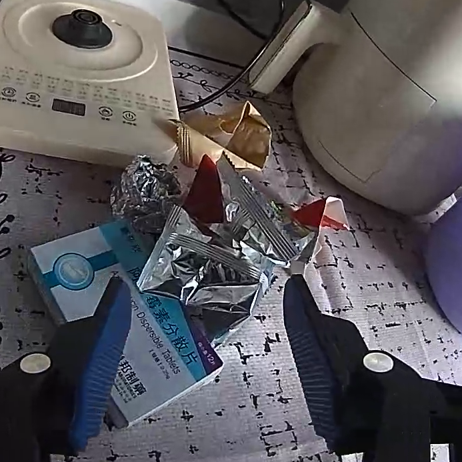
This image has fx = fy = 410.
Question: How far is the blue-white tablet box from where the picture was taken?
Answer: 19.2cm

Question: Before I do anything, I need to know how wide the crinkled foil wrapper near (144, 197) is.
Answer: 3.7cm

